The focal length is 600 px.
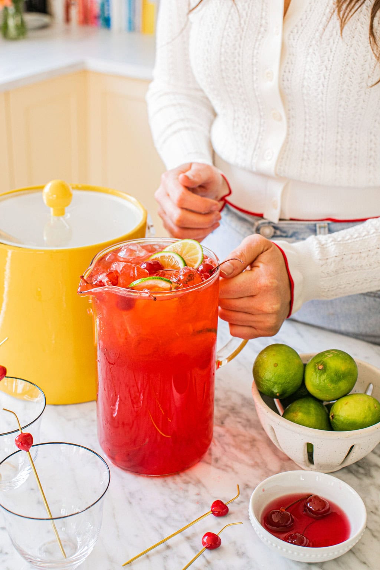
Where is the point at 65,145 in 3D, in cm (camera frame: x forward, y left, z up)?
(241, 50, 56)

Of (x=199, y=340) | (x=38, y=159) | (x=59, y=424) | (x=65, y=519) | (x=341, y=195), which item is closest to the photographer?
(x=65, y=519)

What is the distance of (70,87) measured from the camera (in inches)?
90.3

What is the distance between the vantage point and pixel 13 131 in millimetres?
2100

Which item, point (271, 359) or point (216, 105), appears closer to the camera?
point (271, 359)

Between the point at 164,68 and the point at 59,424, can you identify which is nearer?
the point at 59,424

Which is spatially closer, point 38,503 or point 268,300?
point 38,503

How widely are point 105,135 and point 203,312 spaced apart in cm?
195

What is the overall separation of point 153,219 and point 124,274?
188 cm

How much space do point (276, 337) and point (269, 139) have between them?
358mm

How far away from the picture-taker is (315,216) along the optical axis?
3.60 ft

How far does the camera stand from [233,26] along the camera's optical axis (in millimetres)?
1014

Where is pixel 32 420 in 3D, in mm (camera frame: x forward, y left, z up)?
(672, 176, -152)

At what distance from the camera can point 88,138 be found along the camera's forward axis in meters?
2.49

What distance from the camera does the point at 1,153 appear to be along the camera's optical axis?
2.08 metres

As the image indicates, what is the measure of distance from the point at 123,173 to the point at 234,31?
150 centimetres

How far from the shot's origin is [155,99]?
127 cm

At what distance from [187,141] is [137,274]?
0.60 m

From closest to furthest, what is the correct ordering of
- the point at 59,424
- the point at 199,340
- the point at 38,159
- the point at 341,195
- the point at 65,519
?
the point at 65,519 < the point at 199,340 < the point at 59,424 < the point at 341,195 < the point at 38,159

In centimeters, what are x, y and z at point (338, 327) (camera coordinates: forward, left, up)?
(107, -26, -8)

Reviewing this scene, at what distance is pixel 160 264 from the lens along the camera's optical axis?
26.3 inches

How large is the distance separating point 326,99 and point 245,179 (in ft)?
0.75

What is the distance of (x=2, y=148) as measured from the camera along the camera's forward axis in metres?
2.08
